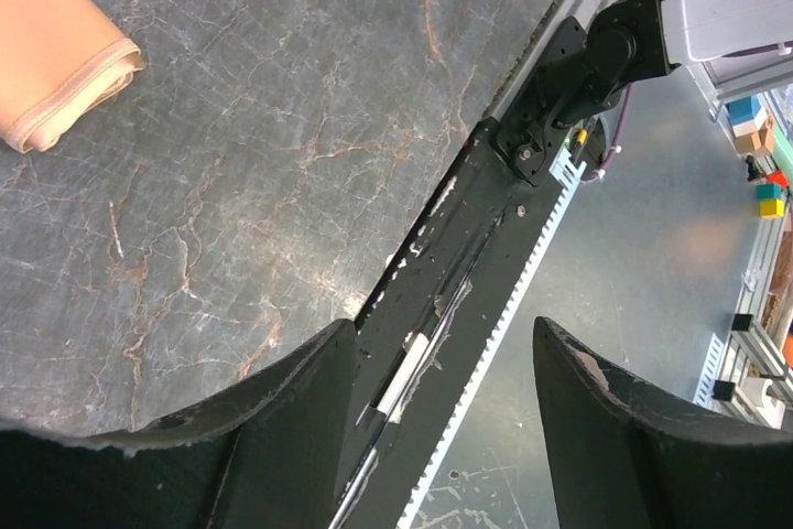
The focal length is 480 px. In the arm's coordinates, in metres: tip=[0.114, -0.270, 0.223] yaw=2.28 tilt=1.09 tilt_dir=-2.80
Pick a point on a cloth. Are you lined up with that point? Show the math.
Cloth: at (56, 60)
Going straight down, the gripper lands at: (268, 317)
Gap right in the picture ~ -0.118 m
Gap up in the picture ~ 0.134 m
Picture right, in the arm's axes = (cos(yaw), sin(yaw)) = (cos(2.28), sin(2.28)) = (-0.651, 0.759)
Picture up, in the arm's axes = (-sin(yaw), cos(yaw)) = (-0.759, -0.651)
Move = gap right * picture right + gap up * picture up = -0.118 * (-0.651, 0.759) + 0.134 * (-0.759, -0.651) = (-0.025, -0.177) m
Target = tip + move = (0.114, -0.270) + (-0.025, -0.177) = (0.089, -0.447) m
Distance to move = sqrt((-0.025)**2 + (-0.177)**2) = 0.179 m
Lined up (within 0.02 m)? 0.179 >= 0.02, so no
